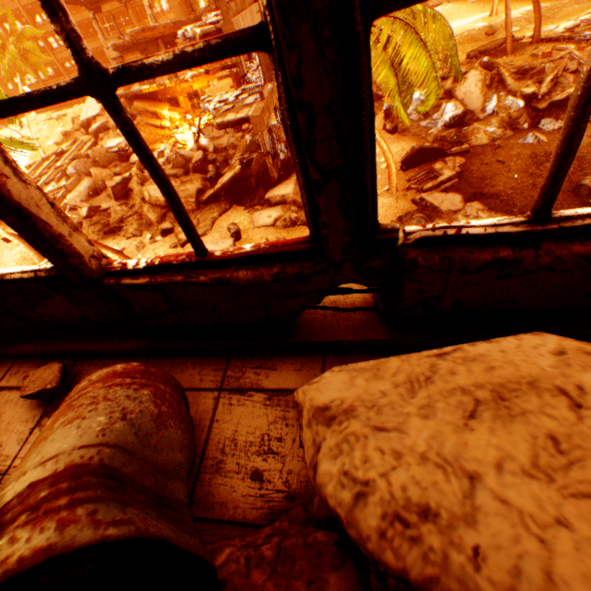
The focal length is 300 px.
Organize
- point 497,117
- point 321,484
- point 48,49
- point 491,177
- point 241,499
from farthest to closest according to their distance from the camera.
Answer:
1. point 48,49
2. point 497,117
3. point 491,177
4. point 241,499
5. point 321,484

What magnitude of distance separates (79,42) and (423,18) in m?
11.0

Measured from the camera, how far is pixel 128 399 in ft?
3.34

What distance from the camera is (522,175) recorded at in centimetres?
1327

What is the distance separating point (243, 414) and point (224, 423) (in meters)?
0.10

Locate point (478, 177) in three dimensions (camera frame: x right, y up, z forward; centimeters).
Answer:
(850, 546, 1370)

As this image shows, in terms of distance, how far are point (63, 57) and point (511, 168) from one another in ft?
204

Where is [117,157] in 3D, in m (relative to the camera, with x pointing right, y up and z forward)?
(-14.23, 11.05, 23.66)

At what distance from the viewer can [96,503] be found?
2.08 feet

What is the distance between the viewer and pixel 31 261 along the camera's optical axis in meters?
17.7

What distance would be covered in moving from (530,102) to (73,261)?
2104 centimetres

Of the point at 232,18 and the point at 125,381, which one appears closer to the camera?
the point at 125,381

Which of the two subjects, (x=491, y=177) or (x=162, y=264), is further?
(x=491, y=177)

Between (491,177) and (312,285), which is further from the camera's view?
(491,177)

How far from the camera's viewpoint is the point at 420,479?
706mm

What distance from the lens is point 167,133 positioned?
24.8m

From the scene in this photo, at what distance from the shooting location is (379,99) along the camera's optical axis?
1988cm

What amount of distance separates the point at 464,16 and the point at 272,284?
165ft

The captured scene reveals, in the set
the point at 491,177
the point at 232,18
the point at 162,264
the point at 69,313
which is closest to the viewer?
the point at 162,264

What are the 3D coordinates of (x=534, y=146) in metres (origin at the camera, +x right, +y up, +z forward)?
(11.49, 7.18, 14.22)

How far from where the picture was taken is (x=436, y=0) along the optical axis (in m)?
40.3

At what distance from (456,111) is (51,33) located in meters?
58.3

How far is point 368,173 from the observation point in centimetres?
103
